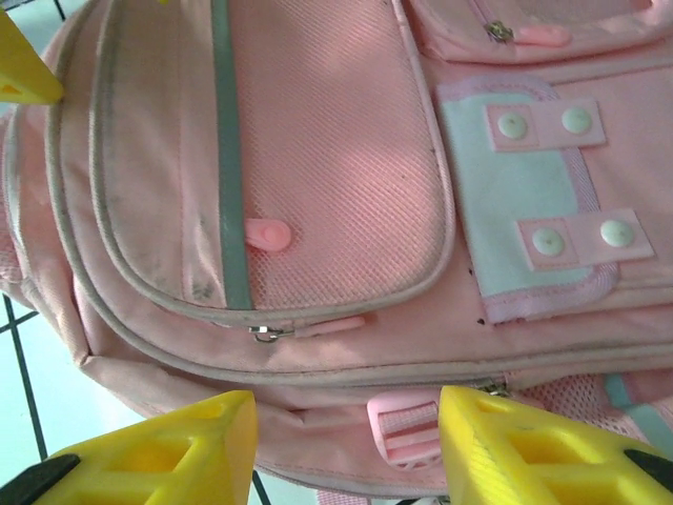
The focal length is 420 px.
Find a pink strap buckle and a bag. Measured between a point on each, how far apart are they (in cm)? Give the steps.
Pink strap buckle: at (403, 416), depth ≈ 17.4 cm
Bag: at (235, 216), depth ≈ 17.0 cm
Offset across the image ≈ 10.9 cm
Depth offset = 17.4 − 17.0 = 0.4 cm
Straight-line distance = √(offset across the image² + depth offset²) = √(10.9² + 0.4²) = 10.9 cm
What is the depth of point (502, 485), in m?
0.06
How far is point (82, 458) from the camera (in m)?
0.06
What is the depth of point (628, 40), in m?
0.22
